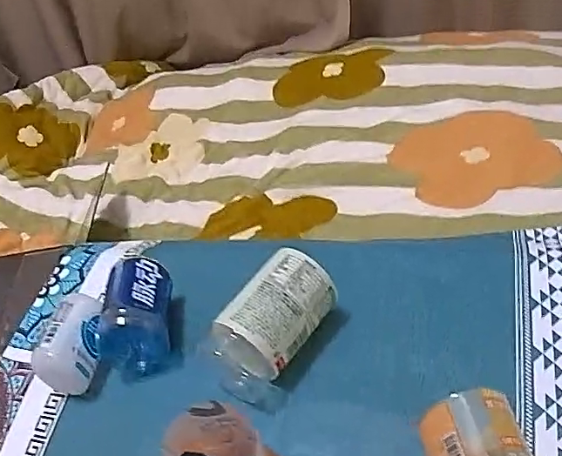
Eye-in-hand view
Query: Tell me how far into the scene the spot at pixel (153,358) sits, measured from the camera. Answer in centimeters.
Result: I'd estimate 45.1cm.
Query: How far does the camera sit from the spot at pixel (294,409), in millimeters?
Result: About 383mm from the camera.
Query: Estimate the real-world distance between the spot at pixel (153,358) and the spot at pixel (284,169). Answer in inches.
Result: It's about 23.5in.
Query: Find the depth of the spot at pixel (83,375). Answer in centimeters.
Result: 44.4cm from the camera.
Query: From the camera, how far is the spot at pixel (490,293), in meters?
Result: 0.410m or so.
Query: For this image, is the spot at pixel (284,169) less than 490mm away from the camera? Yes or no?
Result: No.
